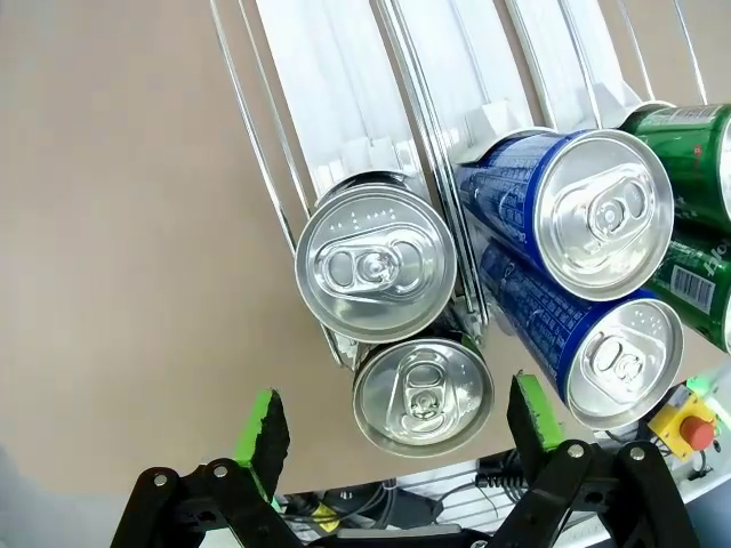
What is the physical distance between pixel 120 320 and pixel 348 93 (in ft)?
0.764

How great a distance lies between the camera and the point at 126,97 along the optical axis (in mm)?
232

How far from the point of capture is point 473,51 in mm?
215

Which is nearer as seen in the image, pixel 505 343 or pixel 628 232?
pixel 628 232

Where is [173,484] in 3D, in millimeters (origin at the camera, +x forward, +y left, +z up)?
(92, 50, -54)

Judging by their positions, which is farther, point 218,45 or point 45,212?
point 45,212

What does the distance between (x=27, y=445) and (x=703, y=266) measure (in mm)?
600

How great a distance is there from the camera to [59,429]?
32.1 cm

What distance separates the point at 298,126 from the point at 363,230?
13.3 cm

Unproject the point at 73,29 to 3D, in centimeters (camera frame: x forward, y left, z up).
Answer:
(21.5, 22.0, 18.9)

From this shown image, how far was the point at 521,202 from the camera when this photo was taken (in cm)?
11.7

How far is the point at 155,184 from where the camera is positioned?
0.249 meters

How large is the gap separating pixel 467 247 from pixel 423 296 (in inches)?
4.77

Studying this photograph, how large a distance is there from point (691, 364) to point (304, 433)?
335 millimetres

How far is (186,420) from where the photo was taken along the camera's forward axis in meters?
0.303

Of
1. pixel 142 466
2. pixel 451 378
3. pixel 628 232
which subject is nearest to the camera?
pixel 628 232

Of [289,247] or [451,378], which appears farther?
[289,247]

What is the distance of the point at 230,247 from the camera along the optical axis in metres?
0.260

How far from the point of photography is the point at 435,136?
0.755 feet

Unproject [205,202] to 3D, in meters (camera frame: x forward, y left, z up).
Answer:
(0.252, 0.103, 0.050)

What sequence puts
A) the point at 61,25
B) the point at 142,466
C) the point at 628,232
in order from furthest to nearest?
the point at 142,466 → the point at 61,25 → the point at 628,232

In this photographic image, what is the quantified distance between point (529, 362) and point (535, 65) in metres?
0.201

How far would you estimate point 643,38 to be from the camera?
0.206 meters
